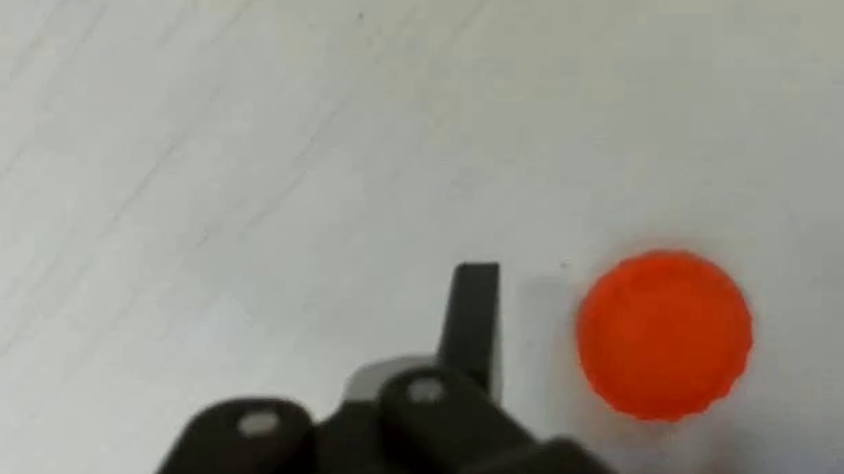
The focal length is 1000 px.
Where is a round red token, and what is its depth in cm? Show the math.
Location: (662, 323)
Opposite edges: (580, 363), (748, 307)
Size in pixels = sqrt((748 - 580)^2 + (363 - 307)^2) = 177 px
Physical size: about 3.2 cm
Depth = focal length * physical size / size in pixels = 1000 * 3.2 / 177 = 18.1 cm
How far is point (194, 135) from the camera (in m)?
0.168
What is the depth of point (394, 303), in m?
0.180
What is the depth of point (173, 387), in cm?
18.1
